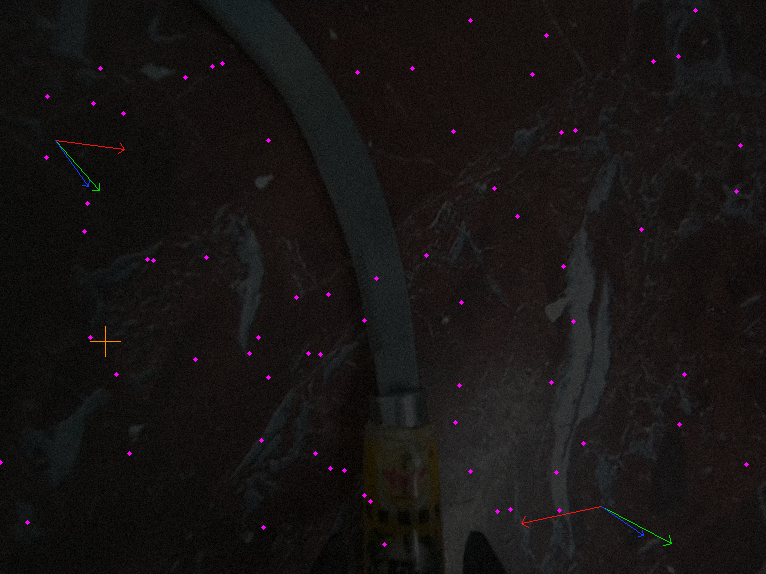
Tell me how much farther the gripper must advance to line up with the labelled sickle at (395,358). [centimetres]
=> Still 3.6 centimetres.
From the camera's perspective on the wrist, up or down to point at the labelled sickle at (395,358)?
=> Needs to go up.
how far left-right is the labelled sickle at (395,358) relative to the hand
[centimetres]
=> Probably 0.3 centimetres to the left.
